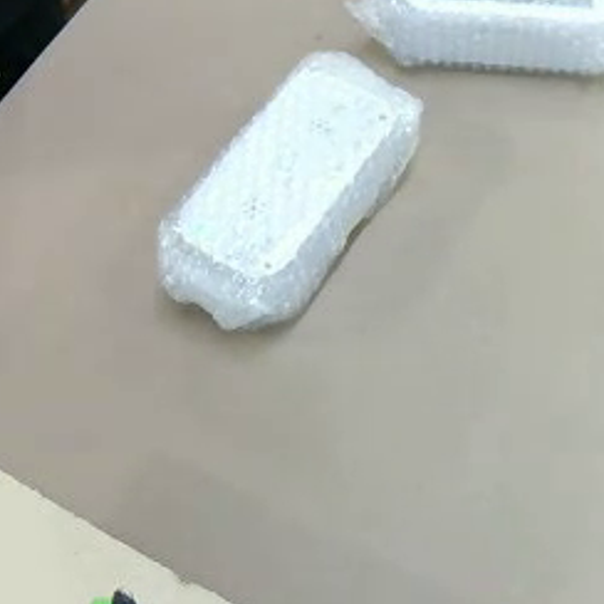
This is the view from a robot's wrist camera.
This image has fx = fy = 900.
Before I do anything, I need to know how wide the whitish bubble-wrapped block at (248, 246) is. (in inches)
3.3
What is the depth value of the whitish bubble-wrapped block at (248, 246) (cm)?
46.9
